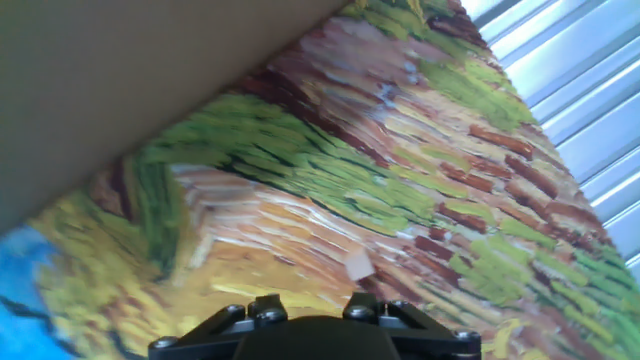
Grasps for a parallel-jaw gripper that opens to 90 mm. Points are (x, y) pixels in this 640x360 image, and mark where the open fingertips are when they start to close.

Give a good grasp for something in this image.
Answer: [[334, 273], [380, 252]]

